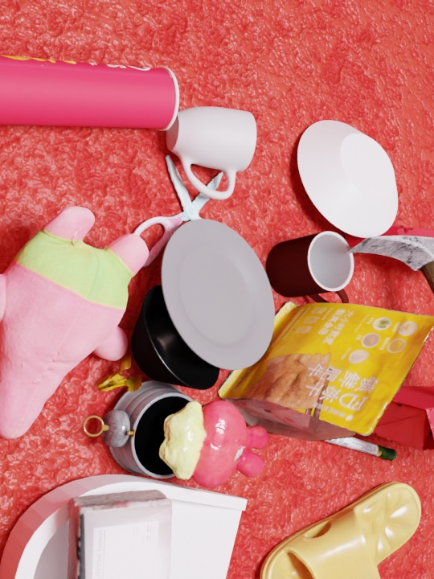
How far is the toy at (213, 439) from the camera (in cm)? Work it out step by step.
Endpoints: (161, 444), (266, 443)
Actual size ~ 11.2 cm
Size in the image = sqrt((266 - 161)**2 + (444 - 443)**2) = 105 px
Focal length ~ 740 px
Depth = focal length * actual size / size in the image = 740 * 11.2 / 105 = 78.9 cm
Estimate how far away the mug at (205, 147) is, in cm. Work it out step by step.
Endpoints: (211, 106), (211, 198)
Actual size ~ 10.7 cm
Size in the image = 198 - 106 = 92 px
Depth = focal length * actual size / size in the image = 740 * 10.7 / 92 = 86.1 cm
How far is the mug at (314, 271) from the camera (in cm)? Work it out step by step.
Endpoints: (265, 267), (354, 267)
Actual size ~ 11.0 cm
Size in the image = 354 - 265 = 89 px
Depth = focal length * actual size / size in the image = 740 * 11.0 / 89 = 91.5 cm
